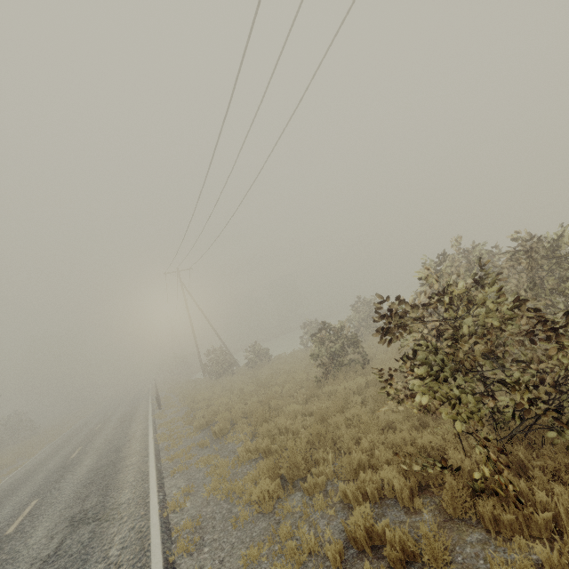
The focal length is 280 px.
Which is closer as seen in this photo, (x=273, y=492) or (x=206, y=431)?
(x=273, y=492)

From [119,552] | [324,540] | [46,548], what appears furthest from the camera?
[46,548]

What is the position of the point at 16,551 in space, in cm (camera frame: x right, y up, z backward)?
(-616, -614, -654)

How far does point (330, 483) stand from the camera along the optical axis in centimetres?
544

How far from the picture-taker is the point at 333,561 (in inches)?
145

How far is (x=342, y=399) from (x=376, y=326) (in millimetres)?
10898

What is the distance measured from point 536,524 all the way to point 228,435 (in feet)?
27.4

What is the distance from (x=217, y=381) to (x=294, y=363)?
287 inches

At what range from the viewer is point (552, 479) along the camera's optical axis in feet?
12.3

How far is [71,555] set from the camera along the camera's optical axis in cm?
567

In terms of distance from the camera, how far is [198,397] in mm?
16719

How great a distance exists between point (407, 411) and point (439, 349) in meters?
2.73

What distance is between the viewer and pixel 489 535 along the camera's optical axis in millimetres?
3461

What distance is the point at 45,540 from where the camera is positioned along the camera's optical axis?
21.7 ft

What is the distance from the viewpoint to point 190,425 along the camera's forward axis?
13391 millimetres

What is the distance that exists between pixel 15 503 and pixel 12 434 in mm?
29183

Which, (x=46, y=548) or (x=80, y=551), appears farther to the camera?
(x=46, y=548)

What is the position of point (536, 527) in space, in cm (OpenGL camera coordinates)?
(295, -285, -333)

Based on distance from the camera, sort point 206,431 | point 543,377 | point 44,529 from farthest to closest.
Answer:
1. point 206,431
2. point 44,529
3. point 543,377

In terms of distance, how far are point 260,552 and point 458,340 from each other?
4390mm

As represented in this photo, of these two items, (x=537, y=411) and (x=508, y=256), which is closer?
(x=537, y=411)

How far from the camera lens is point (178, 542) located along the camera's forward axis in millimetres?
5059

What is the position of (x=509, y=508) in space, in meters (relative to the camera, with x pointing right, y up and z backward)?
(2.75, -2.74, -3.47)
